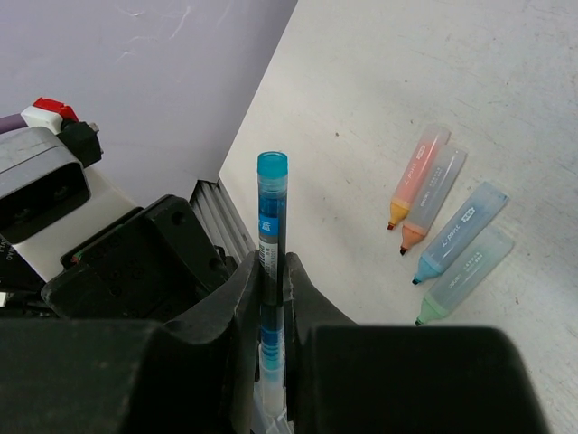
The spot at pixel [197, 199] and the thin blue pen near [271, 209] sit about 68.0 centimeters from each other.
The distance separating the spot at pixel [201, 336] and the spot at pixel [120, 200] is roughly 14.8 centimeters.
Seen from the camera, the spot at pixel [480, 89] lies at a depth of 29.8 centimeters.
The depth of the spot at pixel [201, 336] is 6.6 centimeters.
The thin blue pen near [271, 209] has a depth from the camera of 11.7 centimeters.
